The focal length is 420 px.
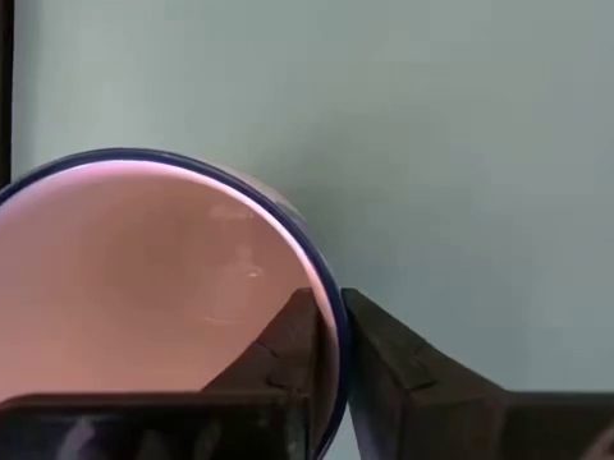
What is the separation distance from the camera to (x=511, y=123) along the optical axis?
6.69 inches

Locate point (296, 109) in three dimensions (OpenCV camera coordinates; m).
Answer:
(-0.005, -0.054, 0.185)

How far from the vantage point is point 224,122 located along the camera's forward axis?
0.192 metres

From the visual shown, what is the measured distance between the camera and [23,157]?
0.697 ft

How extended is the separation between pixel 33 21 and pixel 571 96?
0.255 metres

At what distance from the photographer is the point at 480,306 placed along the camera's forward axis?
0.175 metres

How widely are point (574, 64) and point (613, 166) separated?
4.2cm

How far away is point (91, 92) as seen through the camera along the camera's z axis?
20.4 centimetres

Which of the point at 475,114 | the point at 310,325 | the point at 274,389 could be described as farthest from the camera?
the point at 475,114

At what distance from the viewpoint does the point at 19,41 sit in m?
0.210

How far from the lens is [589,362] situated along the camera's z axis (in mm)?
168

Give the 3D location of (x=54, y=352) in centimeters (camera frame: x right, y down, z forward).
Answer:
(-7.1, 3.4, 11.2)

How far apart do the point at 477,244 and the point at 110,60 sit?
0.193m

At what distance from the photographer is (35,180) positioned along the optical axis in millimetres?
94

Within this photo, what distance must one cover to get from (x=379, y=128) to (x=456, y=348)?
0.326 ft

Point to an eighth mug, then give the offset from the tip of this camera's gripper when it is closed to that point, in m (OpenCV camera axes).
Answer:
(133, 294), offset (-0.061, 0.001, 0.020)

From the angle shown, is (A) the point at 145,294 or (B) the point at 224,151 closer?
(A) the point at 145,294

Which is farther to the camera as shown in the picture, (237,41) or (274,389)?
(237,41)
